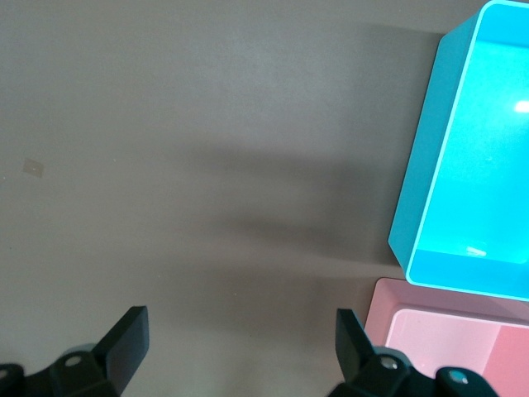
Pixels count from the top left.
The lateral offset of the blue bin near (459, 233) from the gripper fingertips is 12.1 inches right.
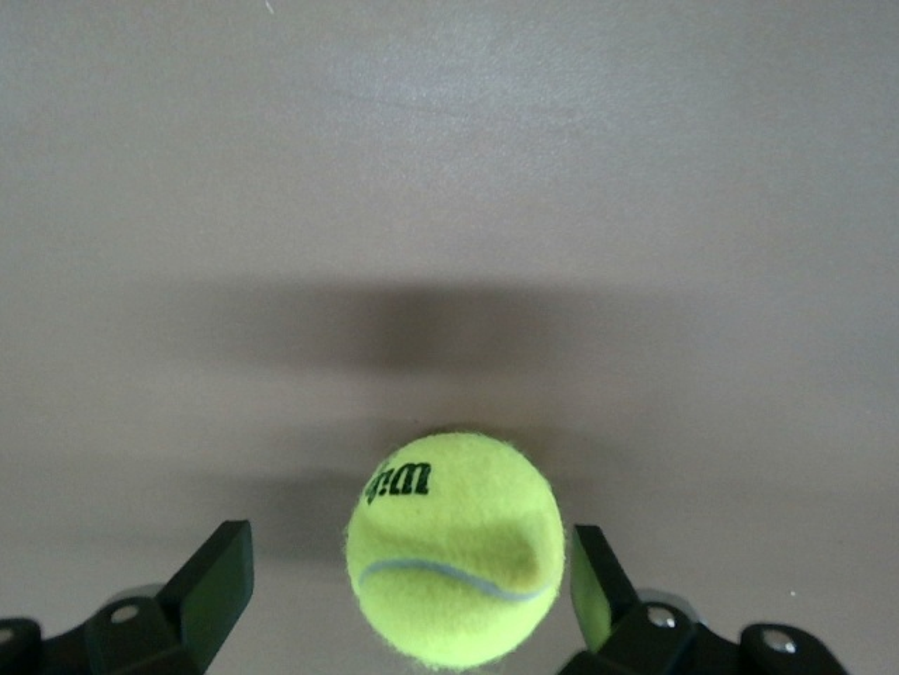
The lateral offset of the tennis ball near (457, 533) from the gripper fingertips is 0.5 inches right.
